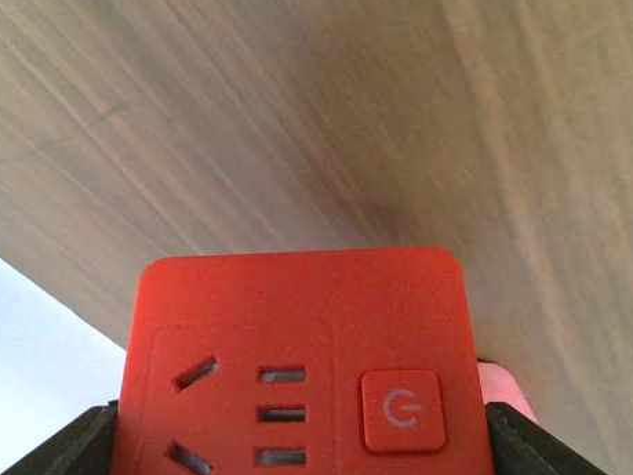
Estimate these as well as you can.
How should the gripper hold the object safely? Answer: Grip it firmly by its outer sides, keeping the fingertips away from the slots and off the button.
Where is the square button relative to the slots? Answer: The square button is to the right of the slots, on the same face.
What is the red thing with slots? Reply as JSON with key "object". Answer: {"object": "power socket"}
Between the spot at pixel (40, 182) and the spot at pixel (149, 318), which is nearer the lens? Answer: spot at pixel (149, 318)
